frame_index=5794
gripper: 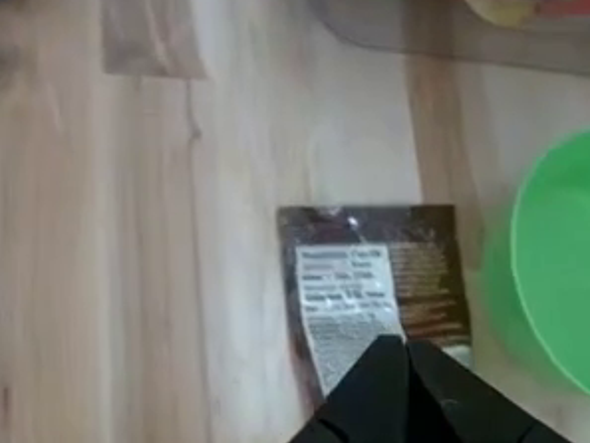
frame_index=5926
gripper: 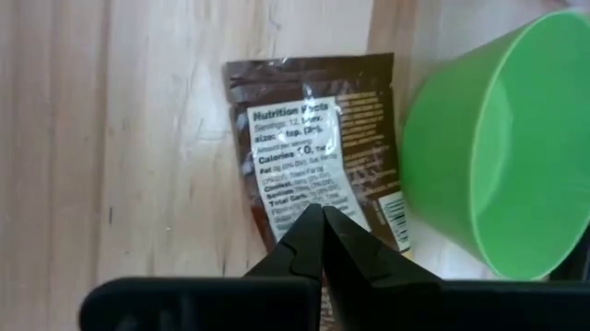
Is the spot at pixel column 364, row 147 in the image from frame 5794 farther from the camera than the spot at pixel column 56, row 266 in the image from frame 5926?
yes
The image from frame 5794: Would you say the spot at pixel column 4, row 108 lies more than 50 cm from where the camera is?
no
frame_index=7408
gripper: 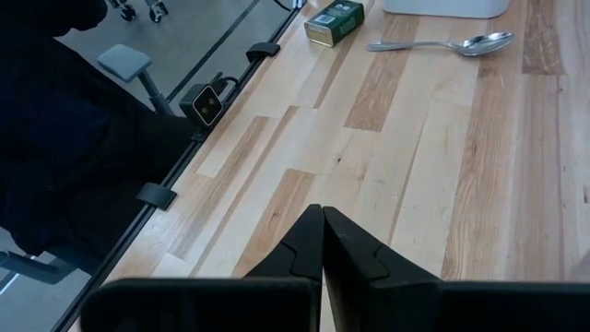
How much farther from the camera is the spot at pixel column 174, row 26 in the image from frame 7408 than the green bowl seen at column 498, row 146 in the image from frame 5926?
284.7 cm
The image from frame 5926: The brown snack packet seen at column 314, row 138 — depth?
12.6 cm
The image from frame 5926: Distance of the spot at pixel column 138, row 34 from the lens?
9.4 cm
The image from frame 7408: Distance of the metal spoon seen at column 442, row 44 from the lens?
40.4 cm
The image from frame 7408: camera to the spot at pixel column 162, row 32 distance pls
303.3 cm
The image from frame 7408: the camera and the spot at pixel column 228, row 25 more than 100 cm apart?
yes
